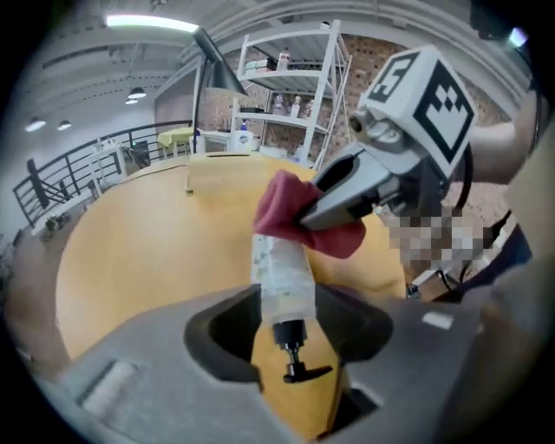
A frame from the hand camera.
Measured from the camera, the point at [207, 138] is 164.1 cm away.
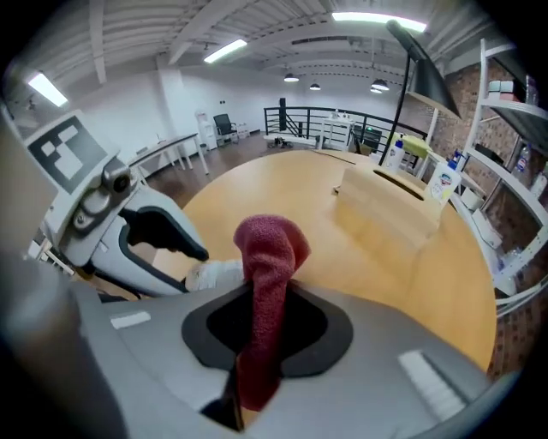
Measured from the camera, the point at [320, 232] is 23.8 cm away.
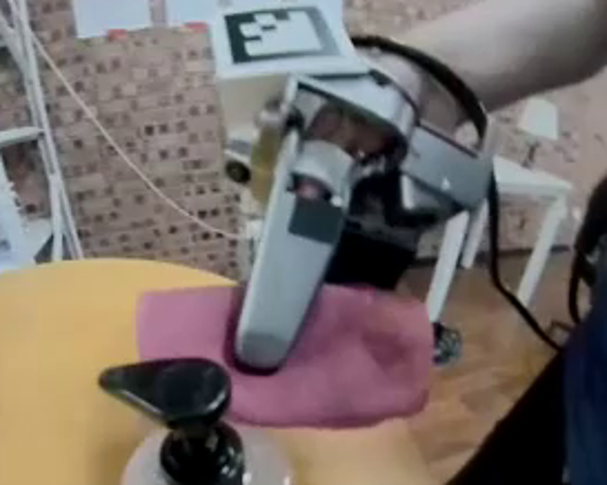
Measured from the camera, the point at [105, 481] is 17.5 cm away.
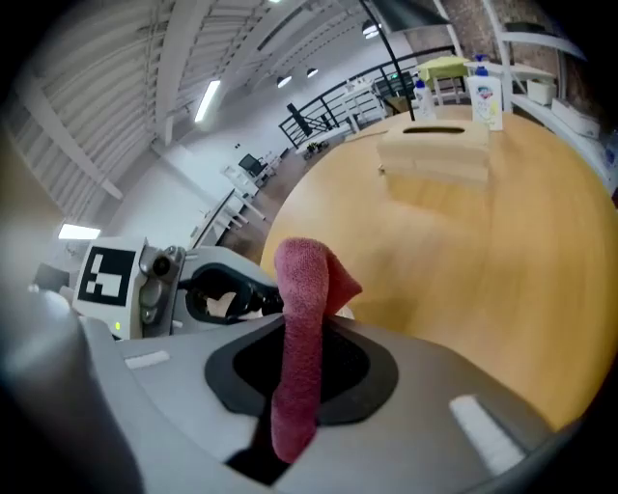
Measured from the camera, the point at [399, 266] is 19.7 cm away.
